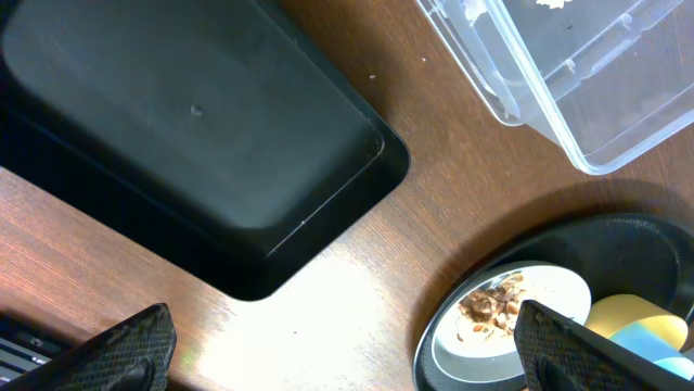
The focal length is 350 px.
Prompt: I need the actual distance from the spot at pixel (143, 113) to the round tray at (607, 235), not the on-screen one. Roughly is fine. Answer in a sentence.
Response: The actual distance between the spot at pixel (143, 113) and the round tray at (607, 235) is close to 454 mm.

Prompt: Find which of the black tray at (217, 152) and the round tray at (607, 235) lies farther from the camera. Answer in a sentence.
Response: As for the black tray at (217, 152) and the round tray at (607, 235), the farther away is the round tray.

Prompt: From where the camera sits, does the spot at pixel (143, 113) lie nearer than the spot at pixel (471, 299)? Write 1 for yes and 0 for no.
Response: 1

